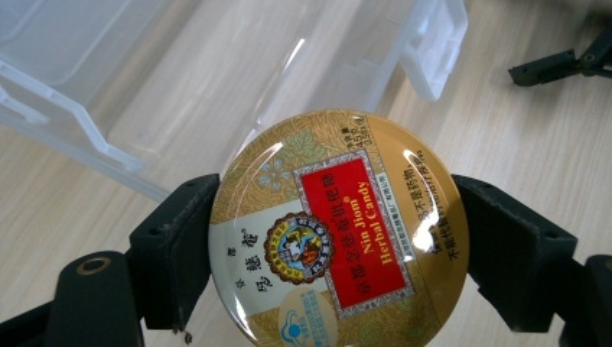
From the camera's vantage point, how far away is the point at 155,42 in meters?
0.27

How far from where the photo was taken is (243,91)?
25.7cm

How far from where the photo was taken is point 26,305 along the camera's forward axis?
21.2cm

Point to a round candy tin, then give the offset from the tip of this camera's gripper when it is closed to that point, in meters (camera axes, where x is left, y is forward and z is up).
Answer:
[338,230], offset (0.001, -0.035, -0.007)

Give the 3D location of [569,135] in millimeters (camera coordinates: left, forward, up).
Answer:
(-212, 251, 31)

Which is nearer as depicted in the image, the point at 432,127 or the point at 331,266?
the point at 331,266

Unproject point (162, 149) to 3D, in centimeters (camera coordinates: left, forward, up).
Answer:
(11.2, 24.3, 1.9)

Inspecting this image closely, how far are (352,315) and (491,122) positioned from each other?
0.24 m

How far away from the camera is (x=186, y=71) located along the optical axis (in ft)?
0.86

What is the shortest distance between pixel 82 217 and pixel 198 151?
0.10 meters

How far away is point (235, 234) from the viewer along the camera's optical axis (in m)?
0.08

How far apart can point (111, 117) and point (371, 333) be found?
0.847ft

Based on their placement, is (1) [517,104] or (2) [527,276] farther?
(1) [517,104]

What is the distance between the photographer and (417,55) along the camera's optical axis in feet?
0.56

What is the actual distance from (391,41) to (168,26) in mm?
197

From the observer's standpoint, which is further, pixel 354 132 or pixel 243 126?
pixel 243 126

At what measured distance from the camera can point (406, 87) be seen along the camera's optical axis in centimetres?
26.1

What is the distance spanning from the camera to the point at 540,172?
9.52 inches
